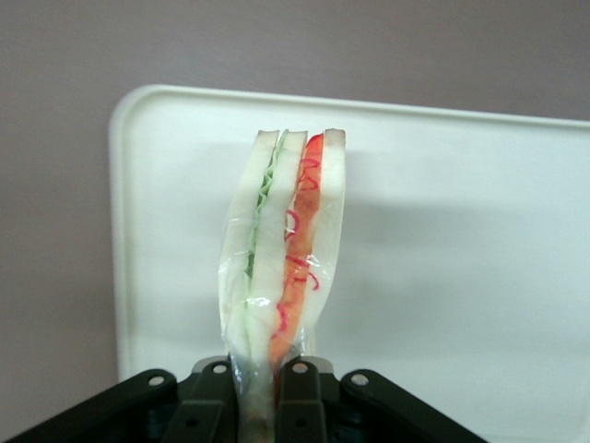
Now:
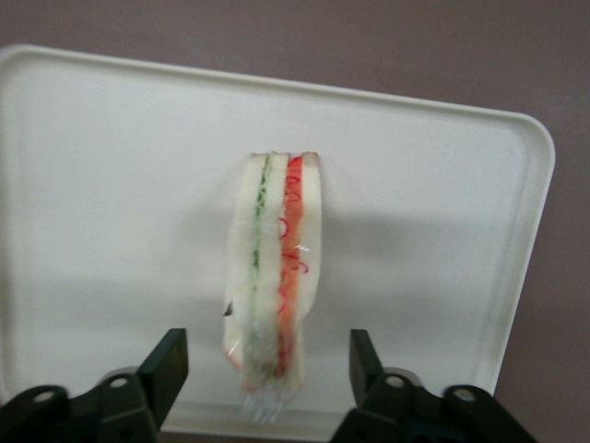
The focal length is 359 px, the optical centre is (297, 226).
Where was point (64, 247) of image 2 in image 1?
[193, 275]
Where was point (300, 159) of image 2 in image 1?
moved
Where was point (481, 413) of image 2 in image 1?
on the gripper
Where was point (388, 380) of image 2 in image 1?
on the gripper
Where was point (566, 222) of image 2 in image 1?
out of view
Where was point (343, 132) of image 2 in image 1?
[465, 155]
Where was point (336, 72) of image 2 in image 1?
[460, 96]
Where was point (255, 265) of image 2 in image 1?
moved
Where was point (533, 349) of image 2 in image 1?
out of view
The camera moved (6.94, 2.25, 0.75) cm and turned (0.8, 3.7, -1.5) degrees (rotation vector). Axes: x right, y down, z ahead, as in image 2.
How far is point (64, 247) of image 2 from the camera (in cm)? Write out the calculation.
Same point in image 1: (193, 275)
Lens distortion: small
Corrected for the turn = (193, 275) rotated by (-0.8, -3.7, 1.5) degrees = (166, 278)
Disparity in x = 166 - 64 = 102 px
Pixels from centre = 166 - 297 = -131 px
Depth = (focal length * move right - pixels from centre * move ahead) / disparity = (359 * 6.94 - (-131) * 0.75) / 102 = (2491.46 - (-98.25)) / 102 = 2589.71 / 102 = 25.4 cm
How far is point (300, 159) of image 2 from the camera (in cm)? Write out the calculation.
Same point in image 1: it moved, so can't triangulate
Depth by eye: about 23.5 cm
